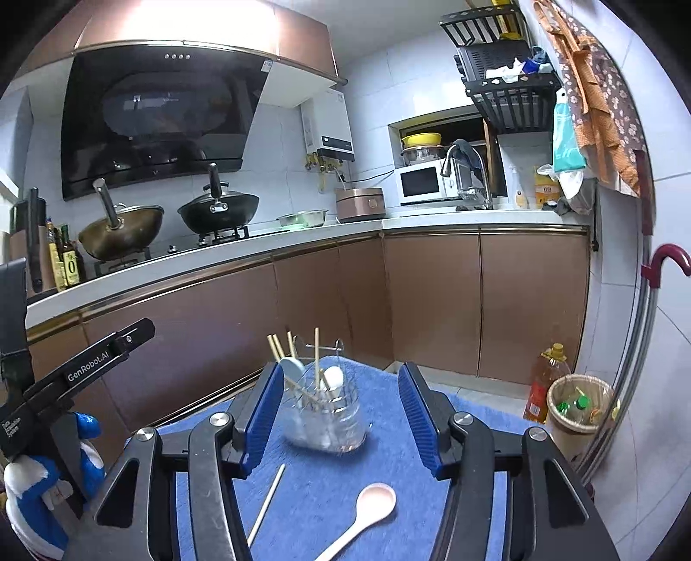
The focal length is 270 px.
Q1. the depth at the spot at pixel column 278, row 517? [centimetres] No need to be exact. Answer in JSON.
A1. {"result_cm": 26}

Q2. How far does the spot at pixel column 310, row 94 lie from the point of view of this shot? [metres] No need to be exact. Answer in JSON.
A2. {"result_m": 1.23}

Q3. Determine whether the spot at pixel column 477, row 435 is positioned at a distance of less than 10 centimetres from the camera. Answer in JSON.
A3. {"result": true}

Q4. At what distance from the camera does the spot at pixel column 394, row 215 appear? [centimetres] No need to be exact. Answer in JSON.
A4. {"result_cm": 171}

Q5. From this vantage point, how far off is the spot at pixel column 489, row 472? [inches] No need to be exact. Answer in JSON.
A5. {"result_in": 2}

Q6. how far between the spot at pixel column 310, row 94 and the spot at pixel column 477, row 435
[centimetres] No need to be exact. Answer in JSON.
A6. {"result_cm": 174}

